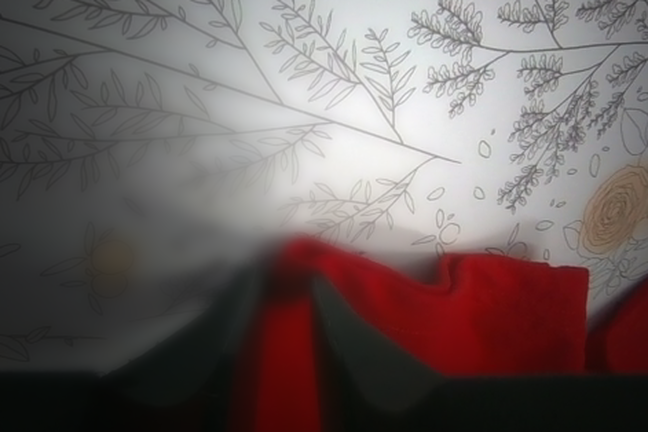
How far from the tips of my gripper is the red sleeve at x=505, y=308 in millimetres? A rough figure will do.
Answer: 88
